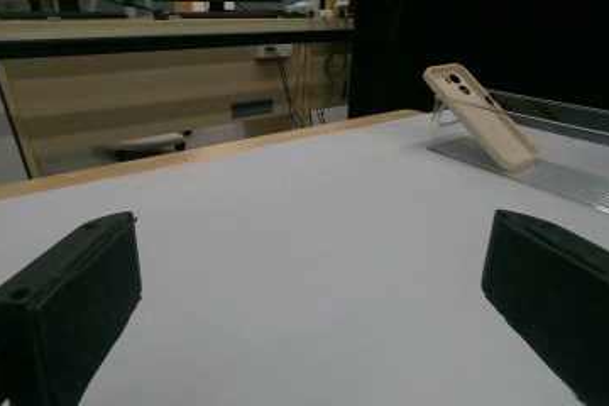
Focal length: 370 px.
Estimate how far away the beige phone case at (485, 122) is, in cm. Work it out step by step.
True span ≈ 17.2 cm
Edge pixels: (434, 66), (524, 164)
Span in pixels = √((524 − 434)² + (164 − 66)²) = 133 px
Depth = focal length × true span / span in pixels = 370 × 17.2 / 133 = 47.8 cm
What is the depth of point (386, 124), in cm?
61.5
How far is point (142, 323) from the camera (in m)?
0.224
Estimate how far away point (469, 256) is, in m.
0.287
